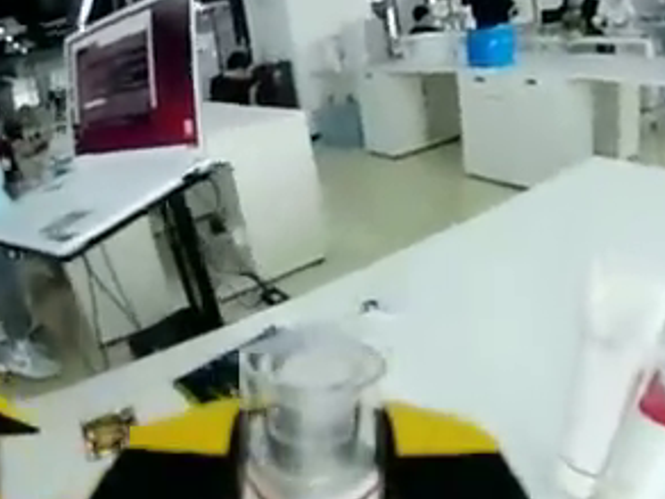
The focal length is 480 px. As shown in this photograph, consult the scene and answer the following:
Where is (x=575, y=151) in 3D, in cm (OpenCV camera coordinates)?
(142.4, -53.5, 249.8)

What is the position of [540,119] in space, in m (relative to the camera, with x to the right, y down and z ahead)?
(1.239, -0.735, 2.559)

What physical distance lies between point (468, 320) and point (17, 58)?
5823mm

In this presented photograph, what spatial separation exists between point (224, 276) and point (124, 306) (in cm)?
60.3

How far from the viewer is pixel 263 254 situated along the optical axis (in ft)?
7.280

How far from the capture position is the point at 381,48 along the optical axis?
12.764 ft

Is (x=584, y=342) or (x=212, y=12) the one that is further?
(x=212, y=12)

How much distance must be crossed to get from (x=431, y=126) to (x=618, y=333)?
3.914 metres

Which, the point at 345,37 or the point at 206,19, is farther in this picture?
the point at 206,19

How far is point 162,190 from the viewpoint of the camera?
546 millimetres

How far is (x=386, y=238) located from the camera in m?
2.593

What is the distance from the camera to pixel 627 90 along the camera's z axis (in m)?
2.601

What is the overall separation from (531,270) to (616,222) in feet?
0.672

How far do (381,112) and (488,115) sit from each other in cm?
115.1

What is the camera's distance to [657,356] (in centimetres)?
21.0

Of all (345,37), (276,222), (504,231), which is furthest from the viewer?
(345,37)

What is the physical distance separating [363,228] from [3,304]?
1940 millimetres

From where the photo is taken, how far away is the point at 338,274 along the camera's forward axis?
230.1 cm

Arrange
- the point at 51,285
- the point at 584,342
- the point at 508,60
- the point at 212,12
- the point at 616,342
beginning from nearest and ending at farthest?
the point at 616,342, the point at 584,342, the point at 51,285, the point at 508,60, the point at 212,12

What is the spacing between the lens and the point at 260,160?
6.722 feet

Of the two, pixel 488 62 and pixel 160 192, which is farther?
pixel 488 62

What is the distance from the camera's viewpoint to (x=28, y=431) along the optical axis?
0.261 meters

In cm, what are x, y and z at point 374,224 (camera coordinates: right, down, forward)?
(24.7, -14.5, 279.1)
